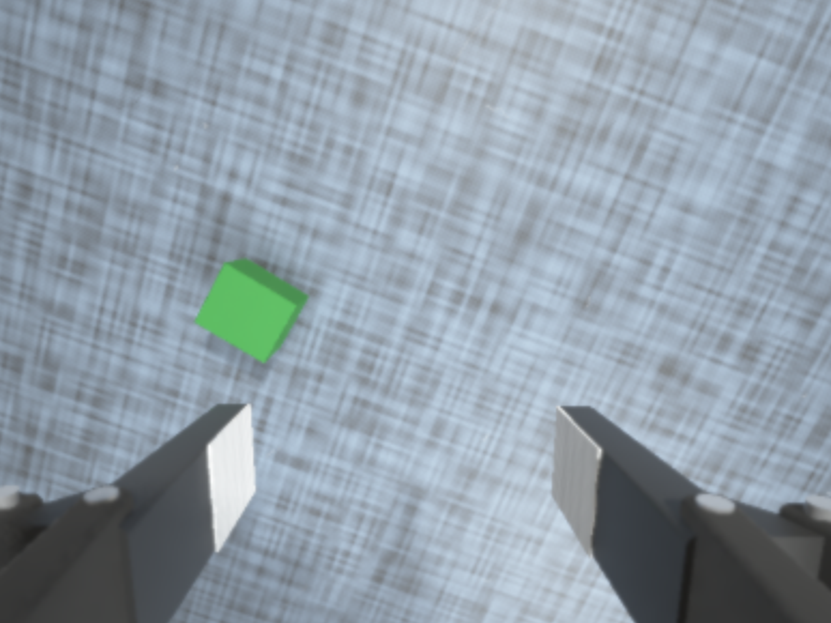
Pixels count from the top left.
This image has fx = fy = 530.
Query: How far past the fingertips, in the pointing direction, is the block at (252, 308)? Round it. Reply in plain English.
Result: Counting only the direction the gripper points, the block at (252, 308) is ahead of the jaw tips by 13cm.
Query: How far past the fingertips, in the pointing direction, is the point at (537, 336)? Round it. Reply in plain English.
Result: Counting only the direction the gripper points, the point at (537, 336) is ahead of the jaw tips by 17cm.
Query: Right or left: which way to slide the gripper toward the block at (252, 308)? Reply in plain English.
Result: For alignment with the block at (252, 308), the direction of travel is left.
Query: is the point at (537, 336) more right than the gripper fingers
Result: Yes
